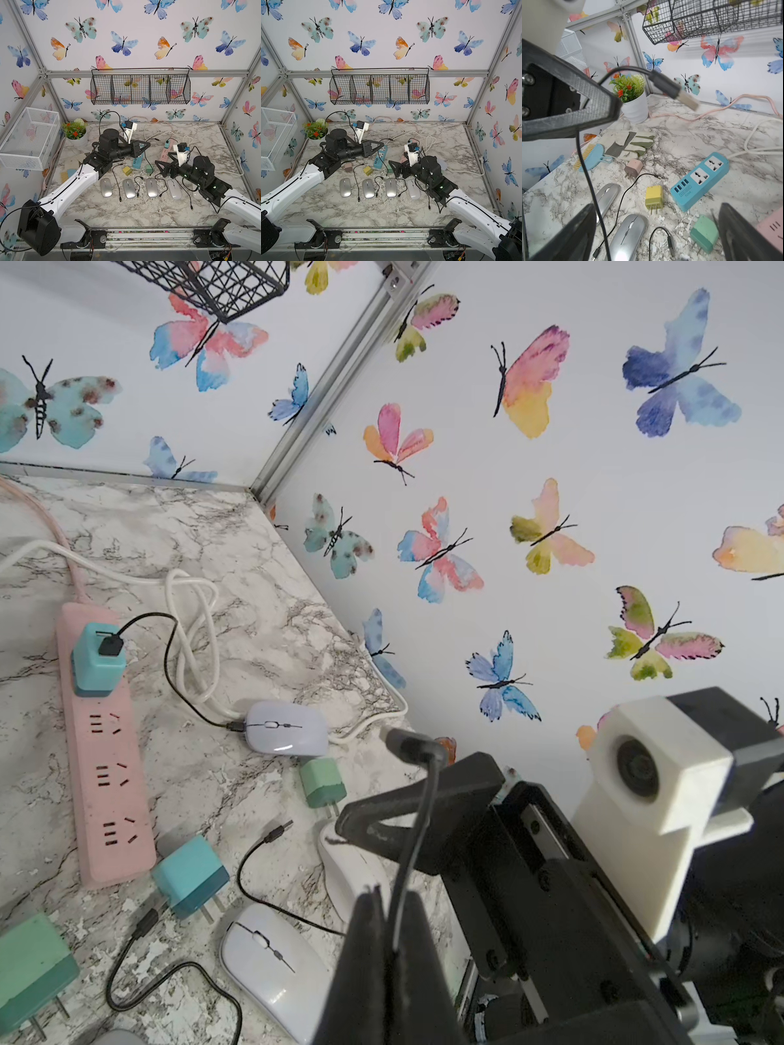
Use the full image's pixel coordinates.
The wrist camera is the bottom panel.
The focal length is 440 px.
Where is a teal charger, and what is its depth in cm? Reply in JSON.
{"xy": [98, 661], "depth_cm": 33.4}
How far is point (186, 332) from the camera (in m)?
0.495
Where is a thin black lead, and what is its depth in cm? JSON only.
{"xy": [165, 668], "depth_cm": 45.4}
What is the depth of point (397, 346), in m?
0.672
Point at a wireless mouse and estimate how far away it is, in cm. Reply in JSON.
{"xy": [287, 729], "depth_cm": 49.7}
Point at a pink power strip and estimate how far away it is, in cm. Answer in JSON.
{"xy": [104, 749], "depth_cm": 34.8}
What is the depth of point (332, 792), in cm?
49.9
